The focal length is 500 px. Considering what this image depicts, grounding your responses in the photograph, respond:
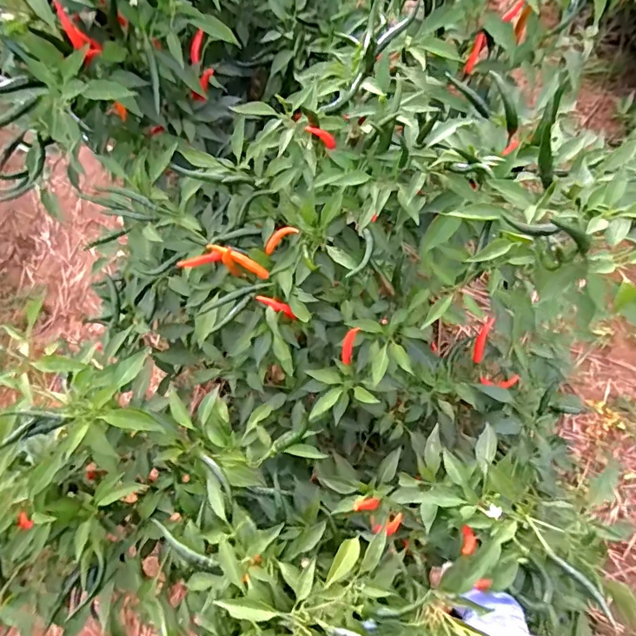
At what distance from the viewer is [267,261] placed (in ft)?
1.733

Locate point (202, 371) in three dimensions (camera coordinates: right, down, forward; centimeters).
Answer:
(-14.5, 6.7, 61.8)

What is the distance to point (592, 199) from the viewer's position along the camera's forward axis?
40.1cm

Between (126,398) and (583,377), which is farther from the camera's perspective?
(583,377)

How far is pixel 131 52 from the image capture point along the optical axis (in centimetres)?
59.4

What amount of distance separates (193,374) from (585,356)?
1.008 meters

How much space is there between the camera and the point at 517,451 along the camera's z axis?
24.13 inches

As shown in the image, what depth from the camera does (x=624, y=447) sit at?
114.6cm

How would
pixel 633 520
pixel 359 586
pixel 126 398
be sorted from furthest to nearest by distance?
pixel 633 520
pixel 126 398
pixel 359 586

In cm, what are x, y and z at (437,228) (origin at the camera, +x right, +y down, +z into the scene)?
(11.7, -8.7, 48.6)

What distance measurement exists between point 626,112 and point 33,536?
65.51 inches

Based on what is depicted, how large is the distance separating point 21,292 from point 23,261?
93mm

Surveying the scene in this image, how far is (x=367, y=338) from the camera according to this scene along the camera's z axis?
55.0 cm

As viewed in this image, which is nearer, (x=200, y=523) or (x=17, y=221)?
(x=200, y=523)

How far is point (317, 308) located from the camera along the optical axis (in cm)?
55.1

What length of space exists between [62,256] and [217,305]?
1.106 m

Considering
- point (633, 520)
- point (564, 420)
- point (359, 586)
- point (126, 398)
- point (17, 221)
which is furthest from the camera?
point (17, 221)

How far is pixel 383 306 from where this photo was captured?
0.552 meters

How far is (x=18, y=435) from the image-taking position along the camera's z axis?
0.490 meters

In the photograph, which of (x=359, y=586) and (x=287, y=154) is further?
(x=287, y=154)

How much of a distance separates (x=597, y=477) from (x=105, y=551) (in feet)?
3.480

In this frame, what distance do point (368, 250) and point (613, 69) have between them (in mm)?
1609

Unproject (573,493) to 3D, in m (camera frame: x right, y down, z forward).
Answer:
(0.582, 0.398, 1.126)
